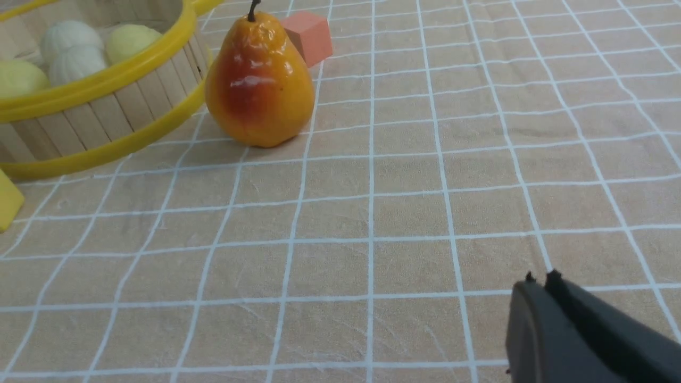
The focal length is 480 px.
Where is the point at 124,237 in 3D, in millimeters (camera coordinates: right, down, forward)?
(-146, 24, 314)

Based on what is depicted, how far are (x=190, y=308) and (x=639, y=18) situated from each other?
17.40 inches

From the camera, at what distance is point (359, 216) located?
30.1 cm

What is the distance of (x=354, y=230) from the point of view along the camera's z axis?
0.964ft

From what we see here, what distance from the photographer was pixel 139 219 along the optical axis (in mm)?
325

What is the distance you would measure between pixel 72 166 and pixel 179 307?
0.585ft

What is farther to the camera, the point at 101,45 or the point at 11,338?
the point at 101,45

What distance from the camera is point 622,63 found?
15.14 inches

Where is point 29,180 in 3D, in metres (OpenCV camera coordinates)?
(-0.249, -0.016, 0.376)

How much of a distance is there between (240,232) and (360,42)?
25.5 centimetres

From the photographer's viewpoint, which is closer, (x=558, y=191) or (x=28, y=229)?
(x=558, y=191)

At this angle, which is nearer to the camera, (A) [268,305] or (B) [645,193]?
(A) [268,305]

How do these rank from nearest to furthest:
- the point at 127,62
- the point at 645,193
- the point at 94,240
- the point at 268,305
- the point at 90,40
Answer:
the point at 268,305 → the point at 645,193 → the point at 94,240 → the point at 127,62 → the point at 90,40

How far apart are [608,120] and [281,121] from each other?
0.746ft

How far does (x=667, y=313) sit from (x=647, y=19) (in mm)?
313

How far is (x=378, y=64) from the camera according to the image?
1.431 ft

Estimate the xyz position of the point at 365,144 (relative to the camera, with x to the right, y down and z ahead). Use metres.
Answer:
(0.011, -0.041, 0.353)

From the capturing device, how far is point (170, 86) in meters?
0.39

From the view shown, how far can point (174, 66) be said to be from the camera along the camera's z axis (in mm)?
382

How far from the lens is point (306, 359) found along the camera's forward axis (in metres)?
0.24

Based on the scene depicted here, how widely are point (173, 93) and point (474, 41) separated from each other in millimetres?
269

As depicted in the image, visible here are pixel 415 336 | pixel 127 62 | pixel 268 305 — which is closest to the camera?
pixel 415 336

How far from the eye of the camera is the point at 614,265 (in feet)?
0.82
